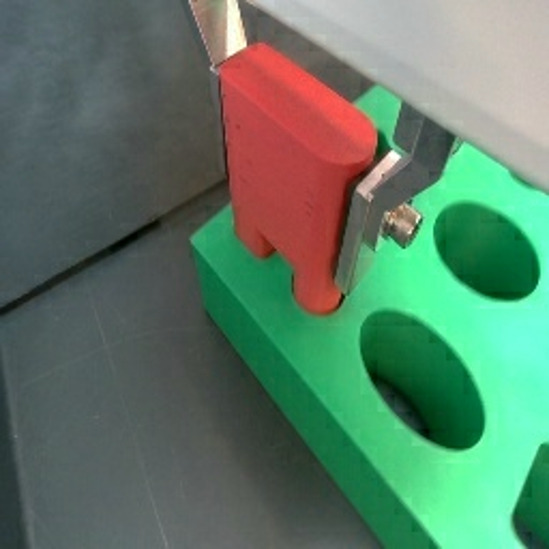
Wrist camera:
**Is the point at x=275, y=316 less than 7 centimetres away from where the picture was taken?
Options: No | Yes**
No

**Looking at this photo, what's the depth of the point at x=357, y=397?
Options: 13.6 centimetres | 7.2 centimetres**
13.6 centimetres

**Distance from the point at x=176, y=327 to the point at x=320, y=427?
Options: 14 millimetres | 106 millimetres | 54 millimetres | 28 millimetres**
106 millimetres

